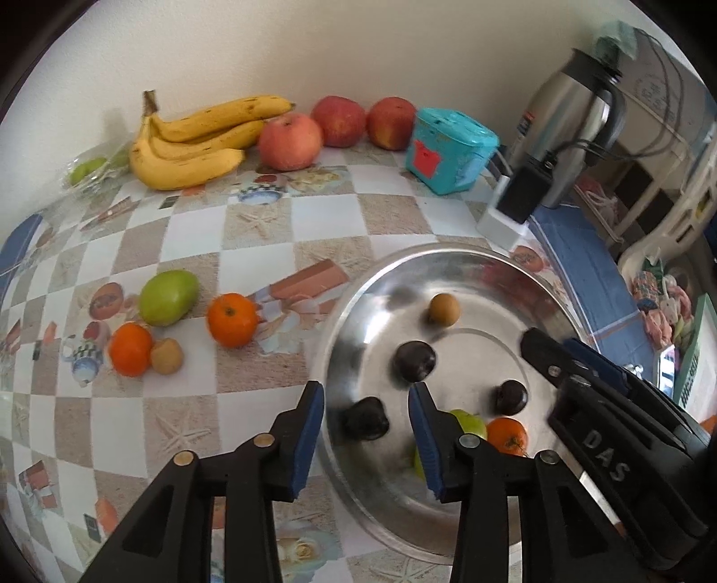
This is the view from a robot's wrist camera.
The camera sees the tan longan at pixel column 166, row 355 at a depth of 6 inches.
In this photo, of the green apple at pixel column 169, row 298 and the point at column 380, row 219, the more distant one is the point at column 380, row 219.
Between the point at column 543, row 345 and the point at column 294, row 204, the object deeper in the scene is the point at column 294, row 204.
